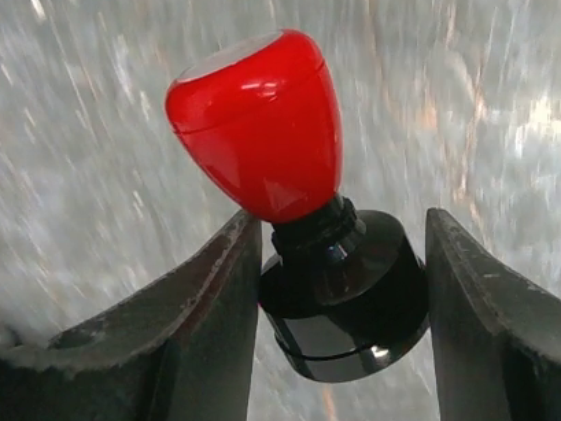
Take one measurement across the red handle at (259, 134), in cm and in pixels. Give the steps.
True size ≈ 3.2 cm
Opposite edges: (195, 160), (336, 103)
Apparent size = √((336 − 195)² + (160 − 103)²) = 152 px
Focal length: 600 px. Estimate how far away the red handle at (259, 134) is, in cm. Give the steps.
Depth = focal length × true size ÷ apparent size = 600 × 3.2 ÷ 152 = 12.6 cm
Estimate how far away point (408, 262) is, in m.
0.14
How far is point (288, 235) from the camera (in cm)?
13.4
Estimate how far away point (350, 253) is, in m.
0.14
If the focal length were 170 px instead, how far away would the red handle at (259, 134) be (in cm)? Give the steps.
Depth = focal length × true size ÷ apparent size = 170 × 3.2 ÷ 152 = 3.6 cm
